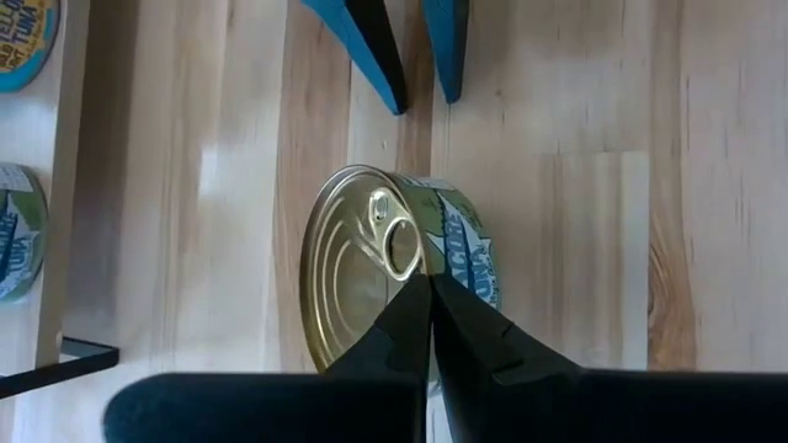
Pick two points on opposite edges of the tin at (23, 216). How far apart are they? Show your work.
Real size ~ 7.0 cm
Endpoints: (23, 167), (23, 297)
Size in the image = 297 - 167 = 130 px
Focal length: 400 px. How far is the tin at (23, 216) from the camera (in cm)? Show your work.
Depth = focal length * real size / size in the image = 400 * 7.0 / 130 = 21.5 cm
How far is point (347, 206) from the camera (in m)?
0.136
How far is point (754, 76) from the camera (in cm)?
14.1
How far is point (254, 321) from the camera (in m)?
0.216
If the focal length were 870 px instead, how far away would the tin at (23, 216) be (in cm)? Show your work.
Depth = focal length * real size / size in the image = 870 * 7.0 / 130 = 46.8 cm
